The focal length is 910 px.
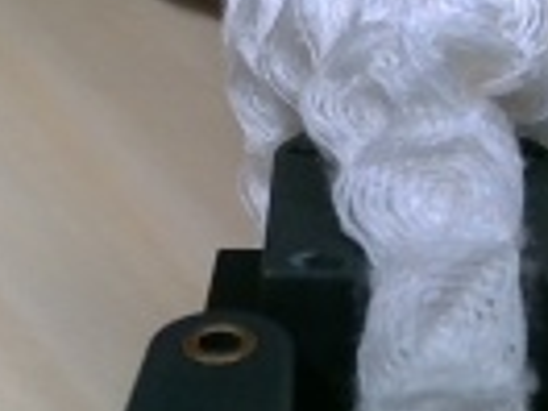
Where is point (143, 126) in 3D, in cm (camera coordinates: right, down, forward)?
(-2.7, -1.6, 18.6)

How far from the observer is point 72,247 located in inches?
6.84

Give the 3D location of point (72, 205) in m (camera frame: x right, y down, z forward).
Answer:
(-0.039, 0.000, 0.177)

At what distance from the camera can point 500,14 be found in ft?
0.262

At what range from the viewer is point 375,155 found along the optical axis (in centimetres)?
8.3

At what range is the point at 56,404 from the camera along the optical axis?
161mm

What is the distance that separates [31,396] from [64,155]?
0.048m

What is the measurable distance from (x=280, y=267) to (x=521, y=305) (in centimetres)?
2.1

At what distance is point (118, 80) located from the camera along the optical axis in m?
0.191

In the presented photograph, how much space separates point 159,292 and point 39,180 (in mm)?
34

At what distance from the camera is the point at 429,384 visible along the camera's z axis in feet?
0.240

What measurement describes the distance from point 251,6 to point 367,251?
0.030 metres

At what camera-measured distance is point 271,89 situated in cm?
9.5

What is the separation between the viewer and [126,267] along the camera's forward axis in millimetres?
173

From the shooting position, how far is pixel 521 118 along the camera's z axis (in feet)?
0.283

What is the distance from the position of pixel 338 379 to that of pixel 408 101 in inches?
1.01

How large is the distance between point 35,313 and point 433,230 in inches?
4.22

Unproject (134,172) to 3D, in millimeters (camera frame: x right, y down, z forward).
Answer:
(-27, -7, 182)
